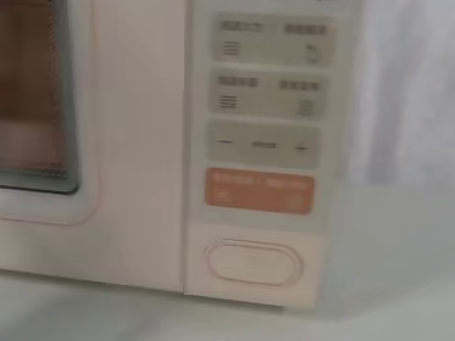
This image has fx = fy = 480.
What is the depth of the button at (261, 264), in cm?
27.7
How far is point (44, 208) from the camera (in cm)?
28.9
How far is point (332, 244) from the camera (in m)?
0.385
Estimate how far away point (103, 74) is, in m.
0.249
